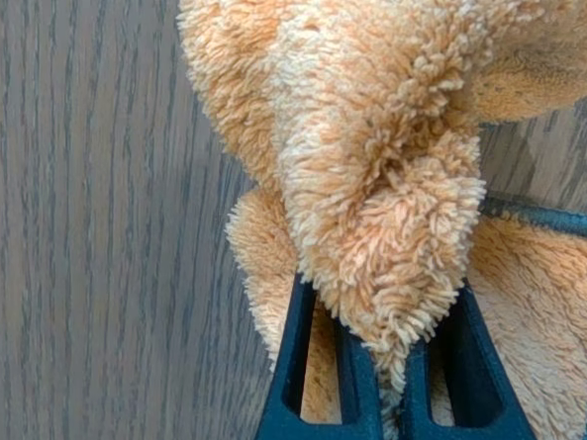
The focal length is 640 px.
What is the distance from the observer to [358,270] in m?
0.094

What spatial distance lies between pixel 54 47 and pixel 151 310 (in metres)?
0.100

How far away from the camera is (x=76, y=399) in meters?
0.274

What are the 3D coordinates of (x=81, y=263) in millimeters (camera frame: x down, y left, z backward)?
(17, 81, -248)

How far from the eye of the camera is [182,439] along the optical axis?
0.877ft

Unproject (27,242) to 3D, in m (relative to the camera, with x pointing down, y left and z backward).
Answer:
(0.009, 0.103, -0.251)

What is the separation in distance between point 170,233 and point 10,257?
0.071 m

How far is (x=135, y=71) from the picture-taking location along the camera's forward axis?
215mm

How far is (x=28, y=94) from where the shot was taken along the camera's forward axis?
0.227 meters

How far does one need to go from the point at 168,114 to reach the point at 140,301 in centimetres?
7.5

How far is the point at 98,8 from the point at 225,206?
75 millimetres

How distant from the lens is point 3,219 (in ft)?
0.819

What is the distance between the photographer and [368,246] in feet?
0.311

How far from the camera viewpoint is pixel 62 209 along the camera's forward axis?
241 millimetres

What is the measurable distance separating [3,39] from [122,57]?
0.043m

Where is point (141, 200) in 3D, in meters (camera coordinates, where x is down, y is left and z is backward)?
(-0.007, 0.054, -0.231)

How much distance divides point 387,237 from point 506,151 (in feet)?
0.374

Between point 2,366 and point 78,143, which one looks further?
point 2,366

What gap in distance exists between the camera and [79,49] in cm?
21.6
